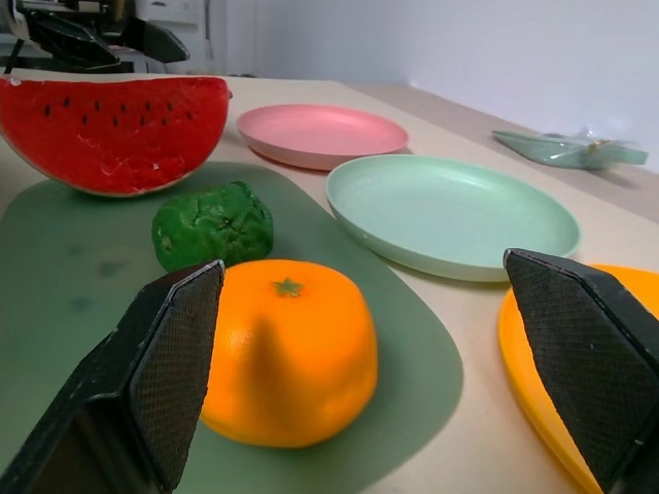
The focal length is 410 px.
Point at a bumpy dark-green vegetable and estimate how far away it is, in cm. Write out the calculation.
Position in the image: (222, 223)
Edges: (154, 242), (270, 215)
Span in pixels = sqrt((270 - 154)^2 + (242 - 215)^2) = 119 px
Physical span: about 6.2 cm
Distance from the camera = focal length * physical span / span in pixels = 410 * 6.2 / 119 = 21.4 cm
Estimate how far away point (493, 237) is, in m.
0.310
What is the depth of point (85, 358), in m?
0.063
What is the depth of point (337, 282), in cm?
15.3
